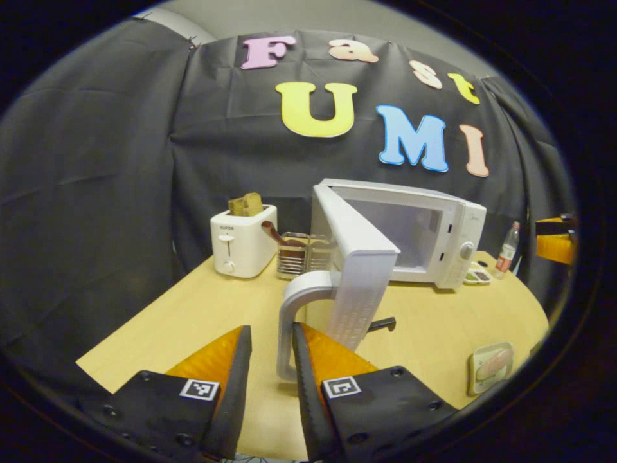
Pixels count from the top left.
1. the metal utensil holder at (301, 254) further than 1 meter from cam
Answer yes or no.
No.
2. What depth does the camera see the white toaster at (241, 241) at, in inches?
18.9 inches.
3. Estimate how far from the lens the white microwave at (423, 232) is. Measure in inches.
21.0 inches.
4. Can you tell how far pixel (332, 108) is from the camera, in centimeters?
75.6 centimeters.
